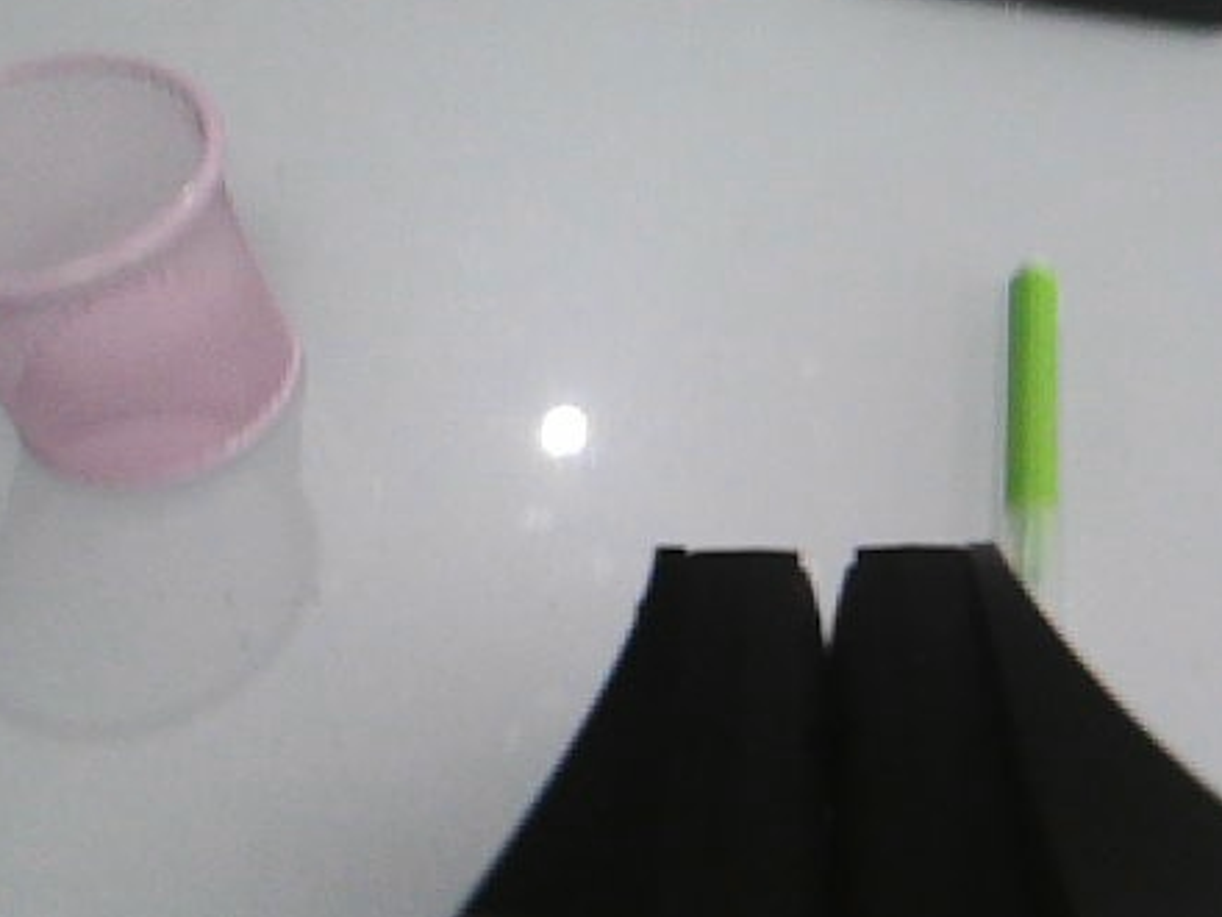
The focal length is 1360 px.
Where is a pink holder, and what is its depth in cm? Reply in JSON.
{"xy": [95, 284], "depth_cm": 33.1}
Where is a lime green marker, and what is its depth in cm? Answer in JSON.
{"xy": [1031, 390], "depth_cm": 42.1}
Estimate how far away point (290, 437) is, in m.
0.410
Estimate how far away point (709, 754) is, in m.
0.087
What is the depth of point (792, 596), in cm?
10.7
